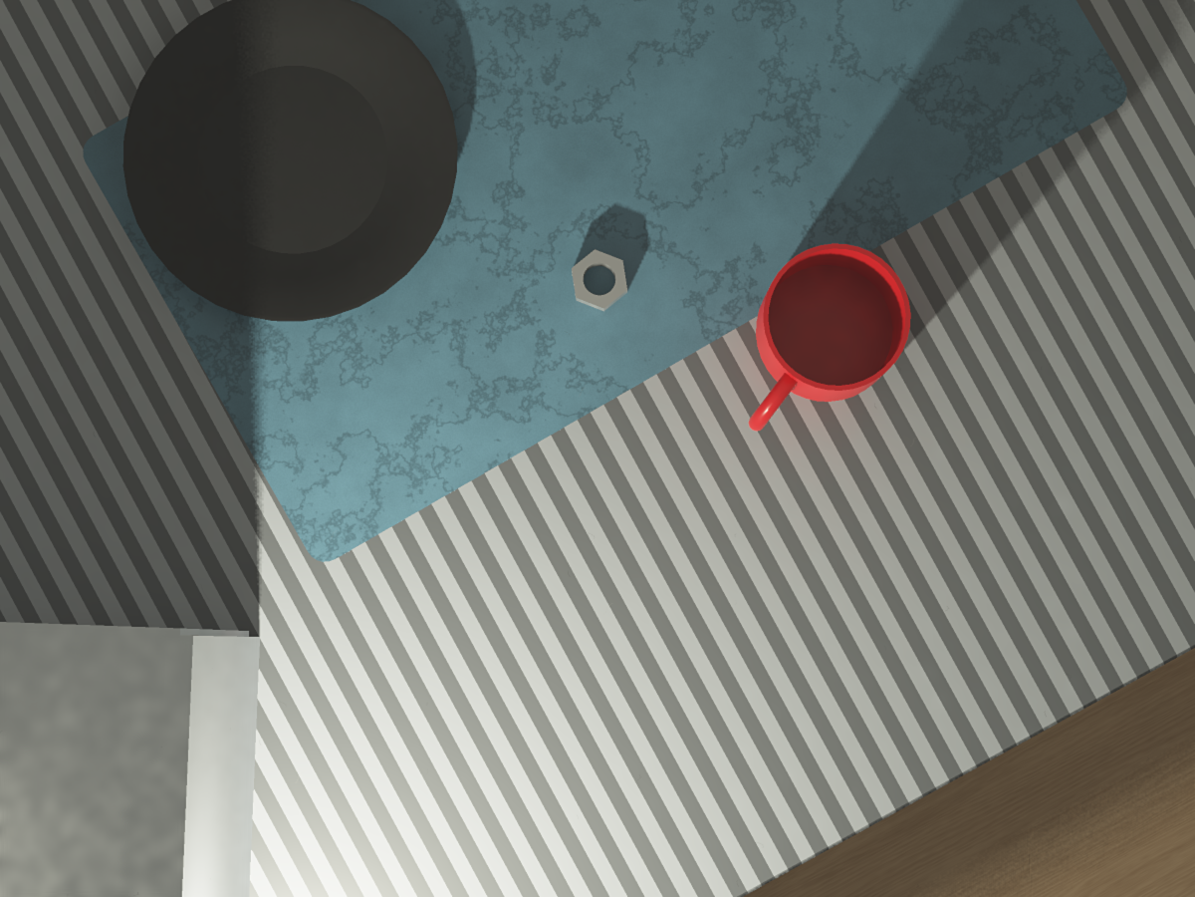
estimated depth of the plate at (290, 156) (m): 2.1
the spot at pixel (227, 269) distance from lens (m): 2.1
the nut at (598, 261) range from camera (m): 2.1
the mug at (830, 326) depth (from camera) (m): 2.1
